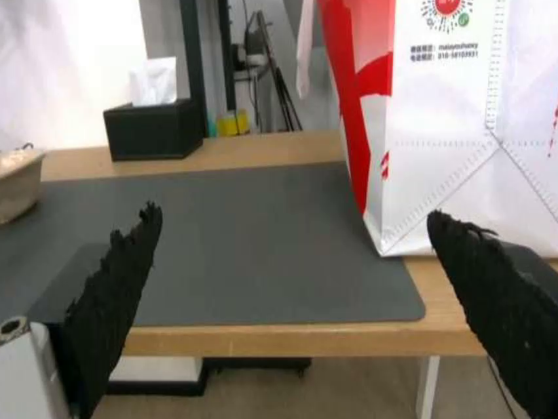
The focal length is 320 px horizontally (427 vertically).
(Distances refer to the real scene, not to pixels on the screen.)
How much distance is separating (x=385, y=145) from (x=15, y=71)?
109.1cm

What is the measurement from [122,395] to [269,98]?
2.072 m

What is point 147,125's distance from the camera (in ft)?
2.460

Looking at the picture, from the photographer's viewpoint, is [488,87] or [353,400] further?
[353,400]

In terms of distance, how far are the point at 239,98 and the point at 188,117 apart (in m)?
1.217

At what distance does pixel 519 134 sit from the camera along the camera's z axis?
0.311m

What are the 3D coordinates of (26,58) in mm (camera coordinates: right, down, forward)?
(-733, -330, 905)

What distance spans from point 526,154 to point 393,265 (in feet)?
0.482

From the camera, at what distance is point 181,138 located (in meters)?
0.752

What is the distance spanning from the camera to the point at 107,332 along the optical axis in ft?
0.276

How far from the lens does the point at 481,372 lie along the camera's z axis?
123.1 centimetres

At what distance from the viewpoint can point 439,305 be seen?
31.2 centimetres

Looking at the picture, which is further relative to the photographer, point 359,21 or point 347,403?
point 347,403

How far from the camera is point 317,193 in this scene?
534 millimetres

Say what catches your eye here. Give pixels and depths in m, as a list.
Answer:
- black tissue box [152,126]: 0.748 m

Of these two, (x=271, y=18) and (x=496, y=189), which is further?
(x=271, y=18)

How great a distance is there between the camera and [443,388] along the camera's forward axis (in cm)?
119.1

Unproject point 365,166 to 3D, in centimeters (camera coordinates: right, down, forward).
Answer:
(9.7, -3.6, 36.7)
